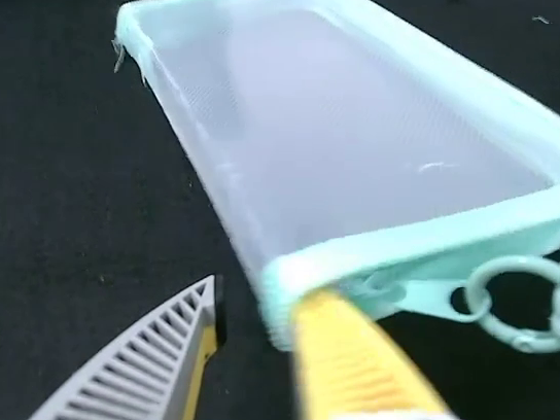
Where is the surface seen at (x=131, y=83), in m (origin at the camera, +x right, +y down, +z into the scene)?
(-0.100, -0.085, 0.311)

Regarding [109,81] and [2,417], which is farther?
[109,81]

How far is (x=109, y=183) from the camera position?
257 mm

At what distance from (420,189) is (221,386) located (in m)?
0.118

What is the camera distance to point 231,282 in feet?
0.672

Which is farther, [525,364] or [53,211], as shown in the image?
[53,211]

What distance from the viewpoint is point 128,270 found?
0.721ft

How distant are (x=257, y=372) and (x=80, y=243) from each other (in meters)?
0.115

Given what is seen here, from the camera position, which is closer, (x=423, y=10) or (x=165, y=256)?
(x=165, y=256)

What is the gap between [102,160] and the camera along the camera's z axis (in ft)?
0.883

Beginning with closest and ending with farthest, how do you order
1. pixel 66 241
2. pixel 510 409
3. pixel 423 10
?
pixel 510 409
pixel 66 241
pixel 423 10

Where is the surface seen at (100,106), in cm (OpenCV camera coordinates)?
(-11.6, -6.7, 29.9)

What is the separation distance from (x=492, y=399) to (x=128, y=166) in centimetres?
21.0

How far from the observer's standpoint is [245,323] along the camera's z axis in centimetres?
19.6

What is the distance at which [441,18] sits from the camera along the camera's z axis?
0.316m

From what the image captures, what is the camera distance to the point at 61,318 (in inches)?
8.17

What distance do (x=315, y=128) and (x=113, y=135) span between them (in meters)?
0.130

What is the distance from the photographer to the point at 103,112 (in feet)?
0.969

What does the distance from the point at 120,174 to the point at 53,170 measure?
0.043 m

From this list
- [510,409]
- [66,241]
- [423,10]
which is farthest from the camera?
[423,10]

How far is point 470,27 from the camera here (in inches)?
12.04

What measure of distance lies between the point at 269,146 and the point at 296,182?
2.6 cm

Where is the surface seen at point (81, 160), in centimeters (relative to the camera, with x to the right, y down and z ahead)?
(-11.7, -2.9, 27.1)
